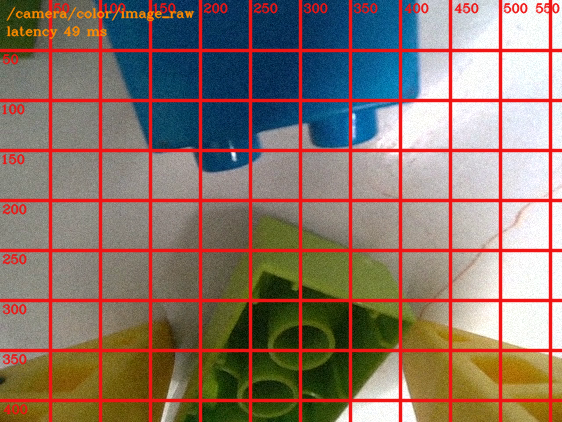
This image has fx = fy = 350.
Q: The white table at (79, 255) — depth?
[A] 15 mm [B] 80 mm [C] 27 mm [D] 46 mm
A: B
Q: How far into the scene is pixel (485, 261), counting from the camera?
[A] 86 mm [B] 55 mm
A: A
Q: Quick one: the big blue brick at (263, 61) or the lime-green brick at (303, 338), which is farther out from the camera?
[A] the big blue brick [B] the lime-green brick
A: B
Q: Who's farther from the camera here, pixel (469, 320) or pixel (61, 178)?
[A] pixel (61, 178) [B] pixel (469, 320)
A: B
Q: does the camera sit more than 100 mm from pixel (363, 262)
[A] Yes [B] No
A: B
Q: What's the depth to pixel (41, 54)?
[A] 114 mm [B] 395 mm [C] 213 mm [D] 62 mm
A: D
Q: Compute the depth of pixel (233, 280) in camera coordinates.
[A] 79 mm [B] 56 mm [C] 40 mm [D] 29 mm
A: A
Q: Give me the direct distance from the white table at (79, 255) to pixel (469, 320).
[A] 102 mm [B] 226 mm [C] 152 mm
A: A
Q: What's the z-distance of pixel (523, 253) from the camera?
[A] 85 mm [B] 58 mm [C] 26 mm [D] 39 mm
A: A
